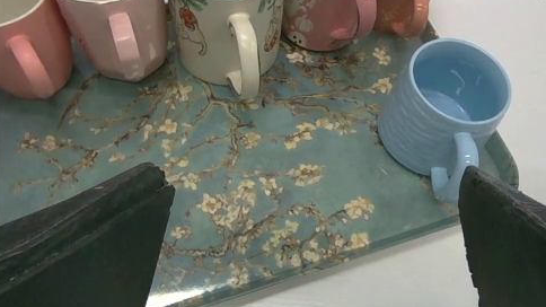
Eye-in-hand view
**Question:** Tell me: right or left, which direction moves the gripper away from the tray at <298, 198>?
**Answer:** right

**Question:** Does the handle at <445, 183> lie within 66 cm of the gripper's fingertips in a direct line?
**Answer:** yes

